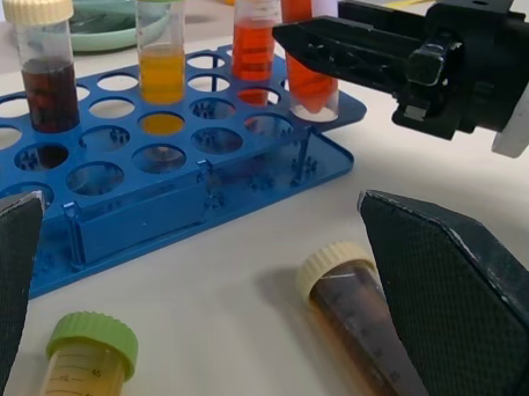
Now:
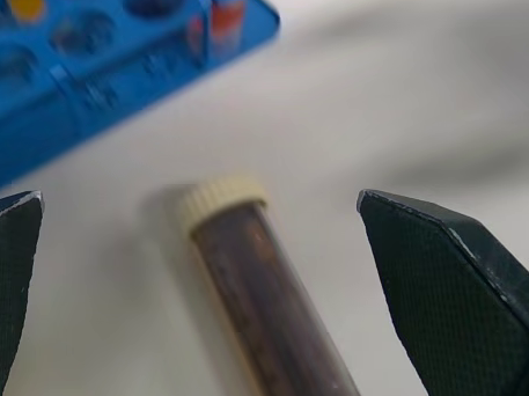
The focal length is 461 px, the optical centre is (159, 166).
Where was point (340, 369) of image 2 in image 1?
out of view
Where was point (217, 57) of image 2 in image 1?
[306, 180]
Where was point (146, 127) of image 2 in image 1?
[253, 223]
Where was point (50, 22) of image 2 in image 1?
[190, 133]
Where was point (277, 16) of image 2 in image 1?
[351, 157]
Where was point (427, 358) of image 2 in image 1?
on the gripper
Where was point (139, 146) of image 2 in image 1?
[249, 235]
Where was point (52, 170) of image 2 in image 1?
[177, 247]
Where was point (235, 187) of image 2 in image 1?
[345, 251]
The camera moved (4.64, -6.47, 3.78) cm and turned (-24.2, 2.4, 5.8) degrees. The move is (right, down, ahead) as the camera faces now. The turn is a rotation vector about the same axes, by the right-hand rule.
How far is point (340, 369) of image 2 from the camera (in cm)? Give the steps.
Same point in image 1: out of view, so can't triangulate
Estimated depth ≈ 14.0 cm
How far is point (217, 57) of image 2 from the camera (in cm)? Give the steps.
Same point in image 1: (306, 180)
Lens distortion: small
With the camera's turn undone = (306, 180) rotated by (24.2, -2.4, -5.8) degrees = (287, -39)
Disparity in y = -39 − 57 = -96 px
Pixels from centre = -39 − 166 = -205 px
Depth = (focal length × move down − pixels from centre × move ahead) / disparity = (461 × (-6.47) − (-205) × 3.78) / (-96) = (-2982.67 − (-774.9)) / (-96) = -2207.77 / (-96) = 23.0 cm
